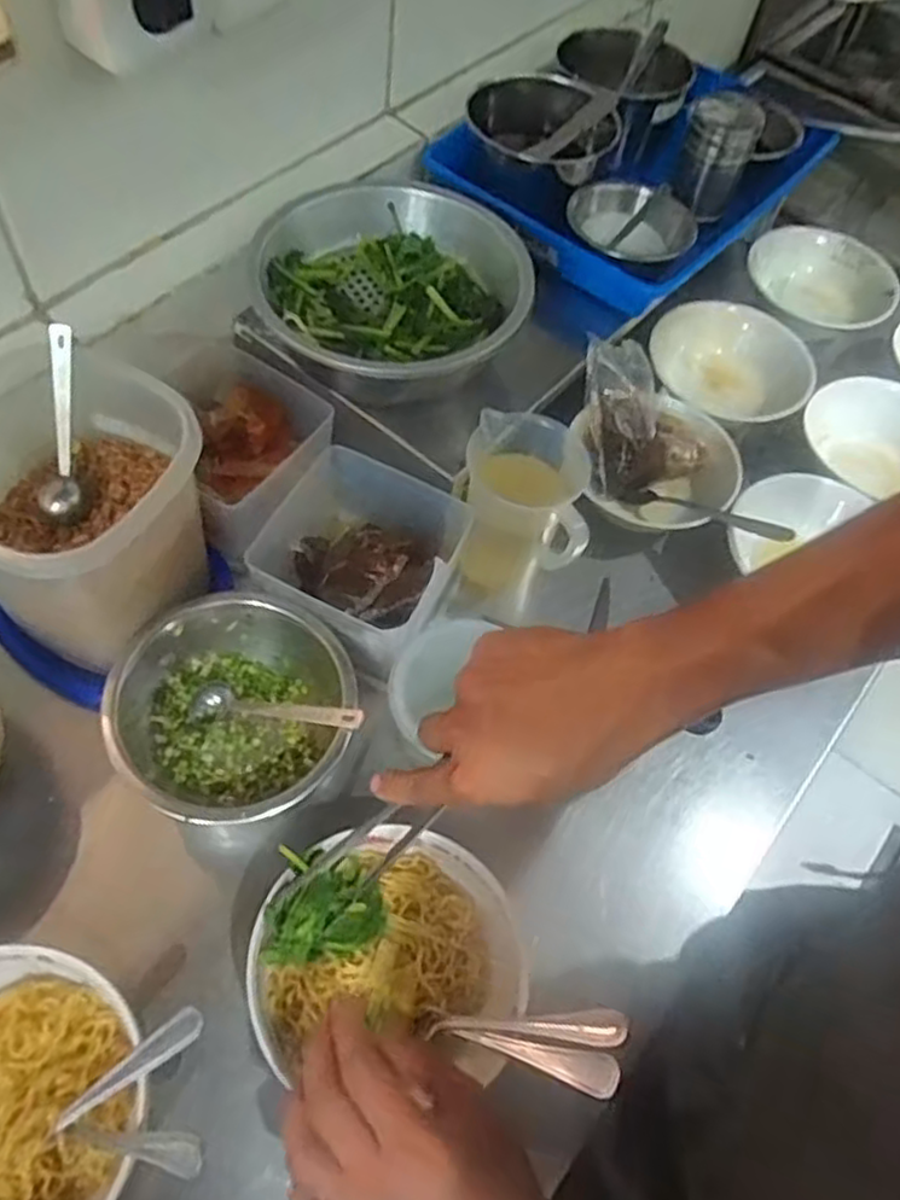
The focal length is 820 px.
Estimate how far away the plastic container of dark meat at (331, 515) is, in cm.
67.1
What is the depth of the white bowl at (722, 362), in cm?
83.7
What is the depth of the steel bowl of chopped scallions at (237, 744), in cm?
60.1
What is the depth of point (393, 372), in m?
0.640
